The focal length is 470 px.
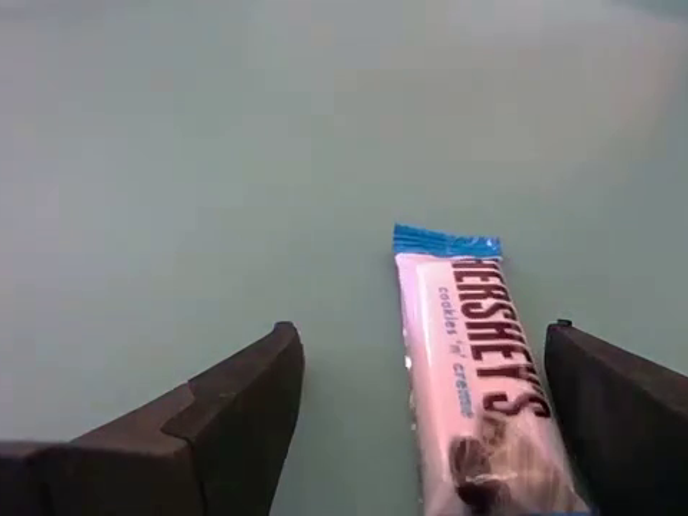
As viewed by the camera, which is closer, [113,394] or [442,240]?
[113,394]

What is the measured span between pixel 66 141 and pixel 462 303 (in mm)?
170

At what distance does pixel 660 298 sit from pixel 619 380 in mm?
74

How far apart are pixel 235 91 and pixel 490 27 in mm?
213

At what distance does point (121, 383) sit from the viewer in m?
0.110

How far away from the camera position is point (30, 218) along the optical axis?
155mm

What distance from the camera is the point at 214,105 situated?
220mm

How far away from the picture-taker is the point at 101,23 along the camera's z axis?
0.304 m

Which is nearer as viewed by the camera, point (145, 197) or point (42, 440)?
point (42, 440)

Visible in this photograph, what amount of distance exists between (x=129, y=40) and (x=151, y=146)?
0.433 feet

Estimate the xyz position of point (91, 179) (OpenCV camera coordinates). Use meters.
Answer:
(-0.089, -0.028, 0.172)

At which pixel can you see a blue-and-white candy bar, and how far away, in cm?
(473, 376), 9.7 cm

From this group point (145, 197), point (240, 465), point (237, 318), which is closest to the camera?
point (240, 465)

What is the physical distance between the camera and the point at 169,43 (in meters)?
0.280

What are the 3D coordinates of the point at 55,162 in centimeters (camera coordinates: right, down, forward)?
(-10.6, -3.5, 18.1)

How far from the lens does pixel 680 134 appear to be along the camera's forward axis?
0.214 meters

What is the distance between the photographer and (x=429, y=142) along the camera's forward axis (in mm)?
198

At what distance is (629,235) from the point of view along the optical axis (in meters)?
0.152
